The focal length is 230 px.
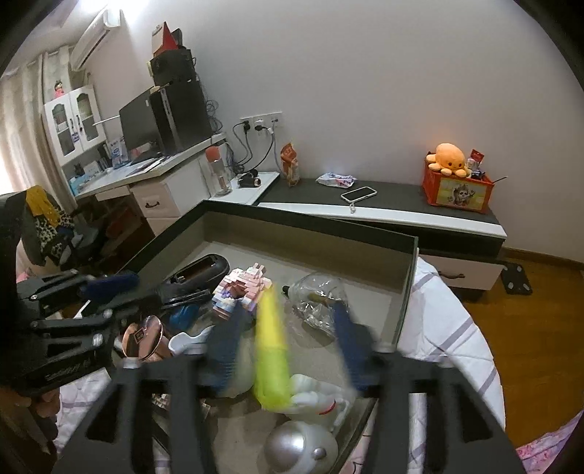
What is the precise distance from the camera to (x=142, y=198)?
0.945 m

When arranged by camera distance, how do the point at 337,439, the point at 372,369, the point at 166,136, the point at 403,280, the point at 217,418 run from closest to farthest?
the point at 372,369 < the point at 337,439 < the point at 217,418 < the point at 403,280 < the point at 166,136

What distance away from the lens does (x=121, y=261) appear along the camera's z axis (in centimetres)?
165.4

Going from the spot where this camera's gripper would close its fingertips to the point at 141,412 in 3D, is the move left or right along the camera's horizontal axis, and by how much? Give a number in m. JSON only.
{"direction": "left", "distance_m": 0.053}

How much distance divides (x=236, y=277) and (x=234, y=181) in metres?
1.108

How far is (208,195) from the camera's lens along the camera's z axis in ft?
3.715

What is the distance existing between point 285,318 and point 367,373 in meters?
0.143

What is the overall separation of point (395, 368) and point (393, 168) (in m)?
1.164

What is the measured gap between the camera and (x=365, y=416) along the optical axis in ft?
0.291

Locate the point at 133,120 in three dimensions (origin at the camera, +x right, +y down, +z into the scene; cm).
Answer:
(-105.4, -89.2, 108.1)

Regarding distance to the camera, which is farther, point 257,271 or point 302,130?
point 302,130

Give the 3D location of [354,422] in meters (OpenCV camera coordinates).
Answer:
(0.047, 0.121, 0.119)

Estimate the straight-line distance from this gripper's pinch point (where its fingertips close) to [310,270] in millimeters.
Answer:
116

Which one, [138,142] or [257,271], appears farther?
[138,142]

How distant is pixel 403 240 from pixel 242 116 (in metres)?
1.211

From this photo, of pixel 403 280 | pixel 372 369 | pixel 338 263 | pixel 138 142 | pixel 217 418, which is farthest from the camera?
pixel 138 142

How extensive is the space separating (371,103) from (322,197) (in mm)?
530

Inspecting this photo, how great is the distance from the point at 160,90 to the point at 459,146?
147.1 cm

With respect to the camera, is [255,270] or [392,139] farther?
[392,139]

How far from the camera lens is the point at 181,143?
36.86 inches

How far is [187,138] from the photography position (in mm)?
959

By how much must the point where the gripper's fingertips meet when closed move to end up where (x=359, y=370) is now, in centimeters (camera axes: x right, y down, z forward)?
(2.3, 0.3, -6.5)

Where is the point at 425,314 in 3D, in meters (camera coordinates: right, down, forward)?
(0.128, 0.060, 0.175)

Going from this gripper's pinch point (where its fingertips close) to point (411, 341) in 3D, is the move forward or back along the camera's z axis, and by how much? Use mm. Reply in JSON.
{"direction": "forward", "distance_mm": 30}

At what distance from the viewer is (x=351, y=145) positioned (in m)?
1.008

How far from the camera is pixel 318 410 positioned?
0.320 ft

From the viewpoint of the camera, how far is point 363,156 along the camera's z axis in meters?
1.026
